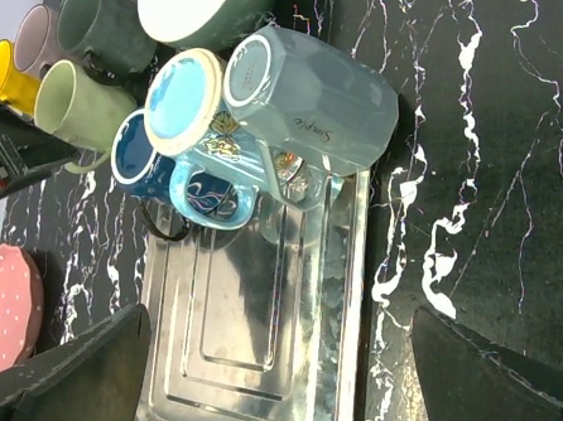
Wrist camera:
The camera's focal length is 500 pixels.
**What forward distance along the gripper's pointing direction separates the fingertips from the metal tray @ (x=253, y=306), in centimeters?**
16.4 centimeters

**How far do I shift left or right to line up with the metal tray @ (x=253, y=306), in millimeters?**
26 millimeters to the left

